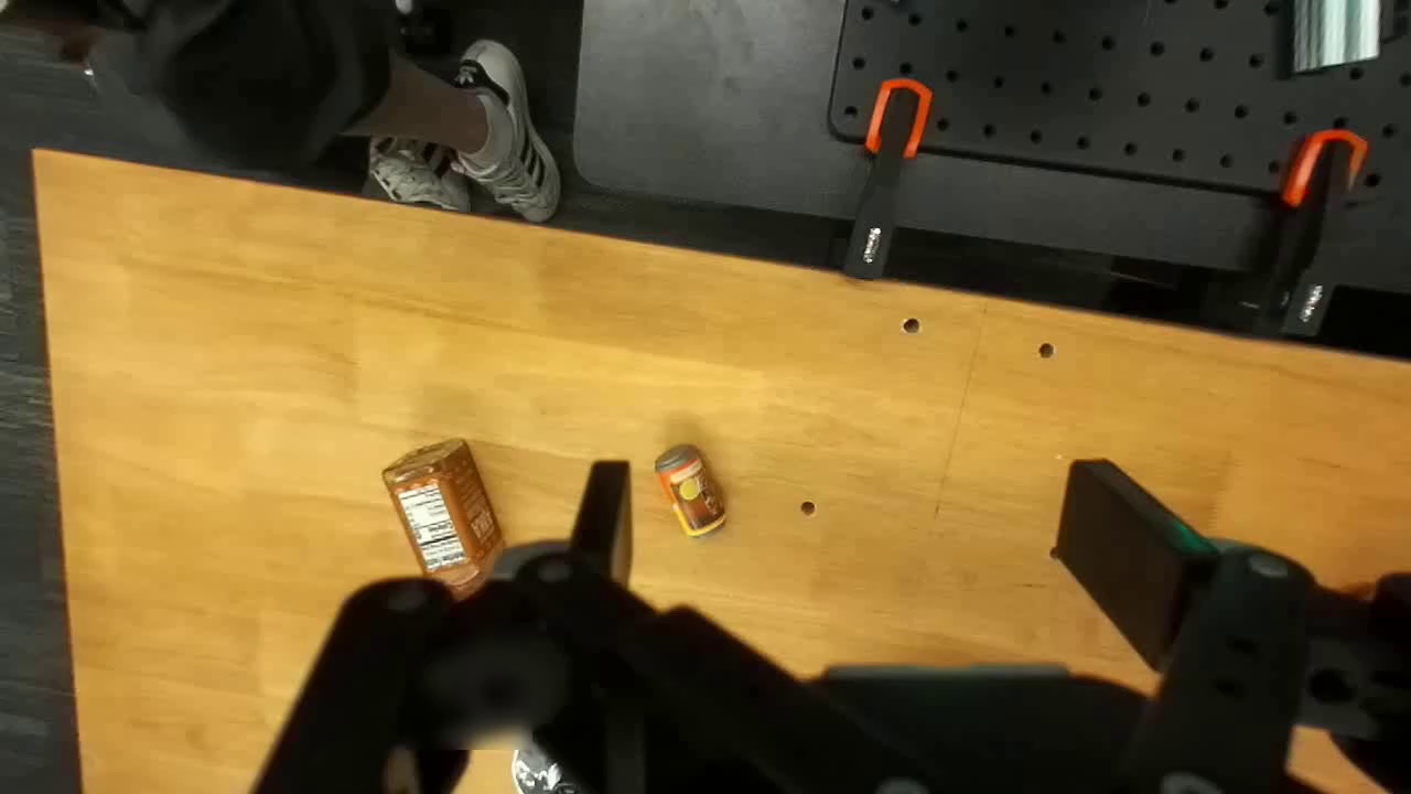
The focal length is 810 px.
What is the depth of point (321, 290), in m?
0.517
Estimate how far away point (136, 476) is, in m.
0.567
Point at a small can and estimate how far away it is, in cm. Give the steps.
Location: (688, 483)
Edges: (672, 448), (711, 531)
Apparent span = √((711 - 672)² + (531 - 448)²) = 92 px
Real span ≈ 5.7 cm
Distance from the camera = focal length · real span / apparent span = 810 · 5.7 / 92 = 50.2 cm
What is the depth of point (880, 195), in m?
0.454
